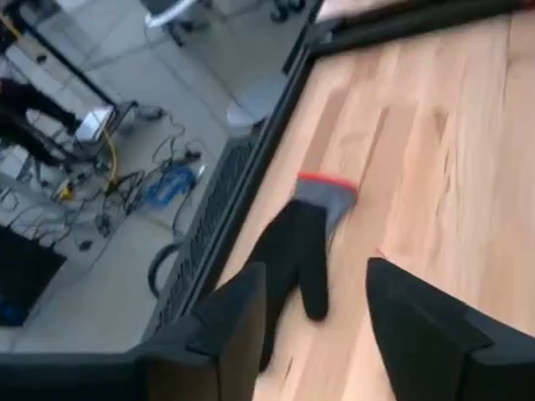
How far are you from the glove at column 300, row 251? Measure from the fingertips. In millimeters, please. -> 269 mm
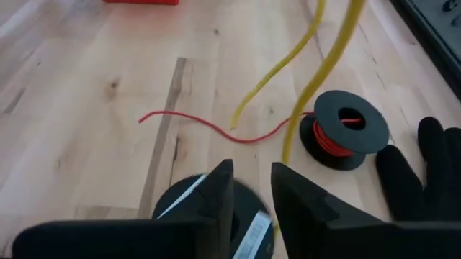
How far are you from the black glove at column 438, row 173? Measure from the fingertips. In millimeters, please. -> 204 mm
